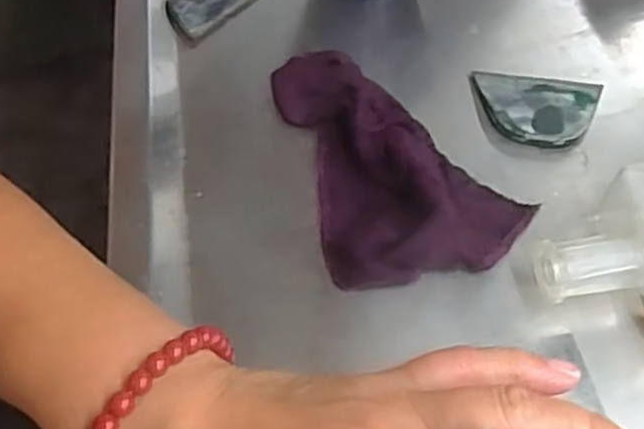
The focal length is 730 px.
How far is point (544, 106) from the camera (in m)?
0.47
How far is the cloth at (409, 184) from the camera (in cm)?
44.1
